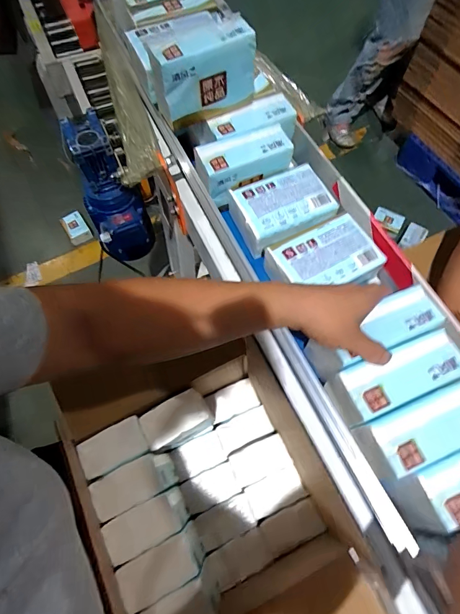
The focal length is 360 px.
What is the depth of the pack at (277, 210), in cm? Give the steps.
Edge pixels: (238, 229), (323, 183)
Real size ≈ 12.9 cm
Apparent size = √((323 - 238)² + (229 - 183)²) = 97 px
Distance = focal length × real size / apparent size = 360 × 12.9 / 97 = 47.9 cm
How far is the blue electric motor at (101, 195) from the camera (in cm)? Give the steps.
Edge pixels: (76, 117), (138, 259)
Real size ≈ 33.9 cm
Apparent size = √((138 - 76)² + (259 - 117)²) = 155 px
Distance = focal length × real size / apparent size = 360 × 33.9 / 155 = 78.7 cm
